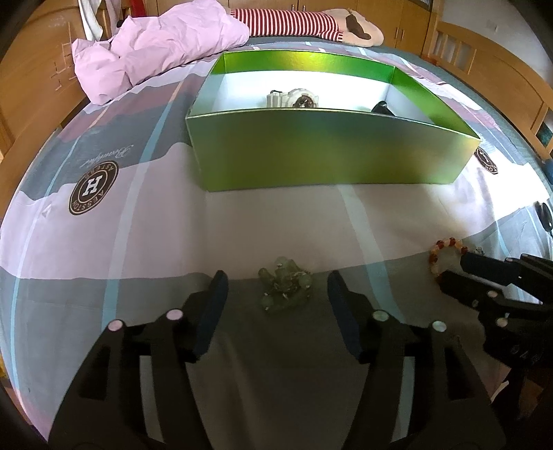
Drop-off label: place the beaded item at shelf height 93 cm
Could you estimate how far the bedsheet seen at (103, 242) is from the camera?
14 centimetres.
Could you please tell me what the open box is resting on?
The bed
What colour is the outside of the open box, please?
Green
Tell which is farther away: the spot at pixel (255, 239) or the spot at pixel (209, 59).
The spot at pixel (209, 59).
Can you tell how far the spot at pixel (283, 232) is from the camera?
15 centimetres.
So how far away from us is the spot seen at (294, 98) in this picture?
21 centimetres.
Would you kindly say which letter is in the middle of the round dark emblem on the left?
The letter H
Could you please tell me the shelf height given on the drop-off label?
The shelf height given is 93 cm.
